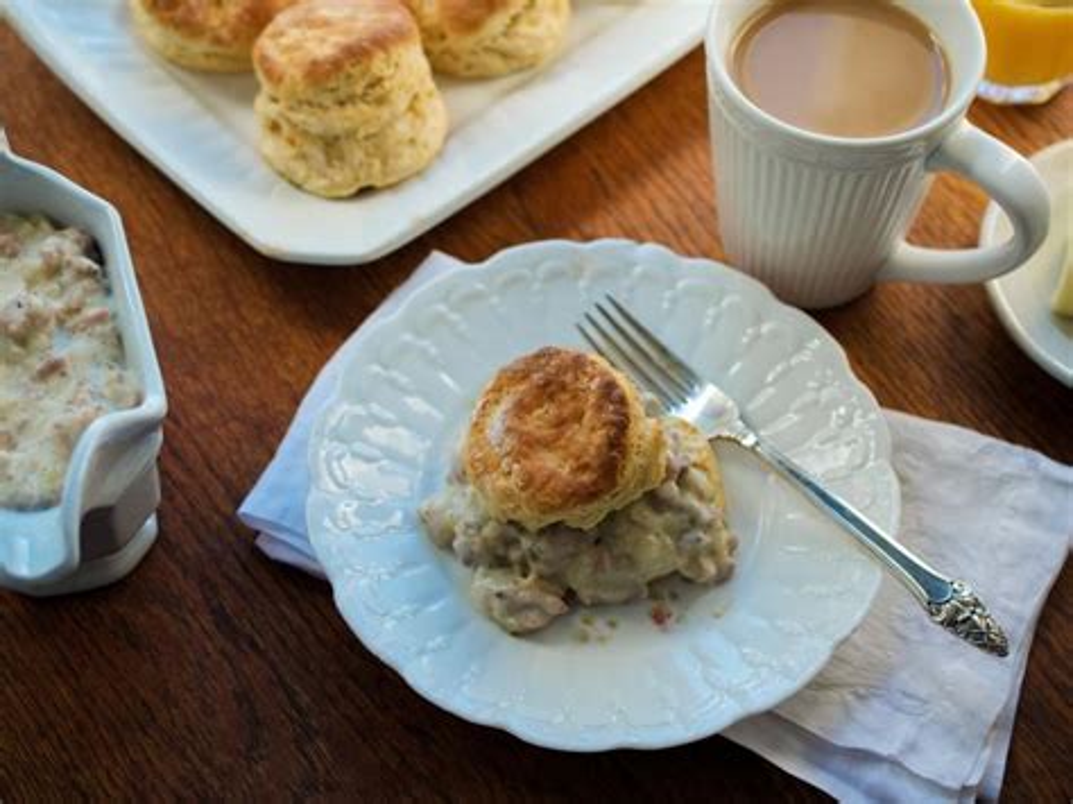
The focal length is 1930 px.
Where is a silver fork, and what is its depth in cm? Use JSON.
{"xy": [732, 429], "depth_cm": 67.0}
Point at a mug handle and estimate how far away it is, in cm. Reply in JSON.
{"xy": [1008, 198], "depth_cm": 65.5}
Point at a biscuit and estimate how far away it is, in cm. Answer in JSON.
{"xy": [562, 442], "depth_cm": 62.0}
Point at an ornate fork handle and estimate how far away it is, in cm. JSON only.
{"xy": [895, 556], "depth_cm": 63.1}
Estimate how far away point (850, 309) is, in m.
0.74
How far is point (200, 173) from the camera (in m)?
0.76
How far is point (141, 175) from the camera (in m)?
0.78
